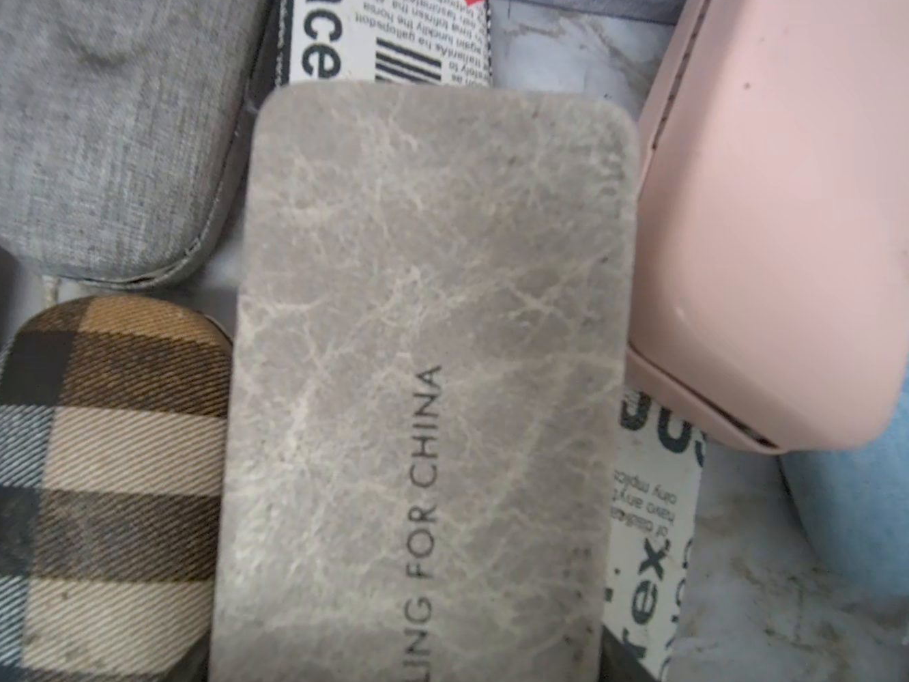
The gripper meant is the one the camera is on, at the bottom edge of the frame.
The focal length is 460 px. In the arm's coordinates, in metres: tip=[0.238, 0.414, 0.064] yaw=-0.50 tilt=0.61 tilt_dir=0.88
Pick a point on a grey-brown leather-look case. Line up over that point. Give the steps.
Grey-brown leather-look case: at (423, 334)
Where the gripper would land: (411, 650)
Error right in the image: about -0.002 m
Error up in the image: about 0.056 m
Image right, in the arm's axes = (cos(yaw), sin(yaw)) = (cos(-0.50), sin(-0.50)) = (0.878, -0.479)
Image up, in the arm's axes = (-sin(yaw), cos(yaw)) = (0.479, 0.878)
Move = error right * image right + error up * image up = -0.002 * (0.878, -0.479) + 0.056 * (0.479, 0.878) = (0.025, 0.050) m
Goal = tip + move = (0.238, 0.414) + (0.025, 0.050) = (0.263, 0.464) m
Length of the move = sqrt(0.025^2 + 0.050^2) = 0.056 m
Lined up to begin with (within 0.02 m)? 0.056 >= 0.02, so no
